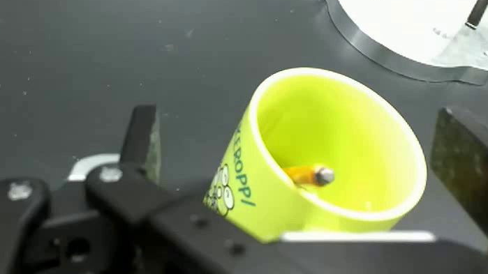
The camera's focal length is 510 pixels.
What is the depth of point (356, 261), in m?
0.090
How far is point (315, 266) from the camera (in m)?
0.082
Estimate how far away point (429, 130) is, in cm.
40.1
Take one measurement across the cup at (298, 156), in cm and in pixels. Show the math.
True span ≈ 8.0 cm
Opposite edges: (237, 126), (409, 210)
Apparent span = √((409 - 237)² + (210 - 126)²) = 191 px
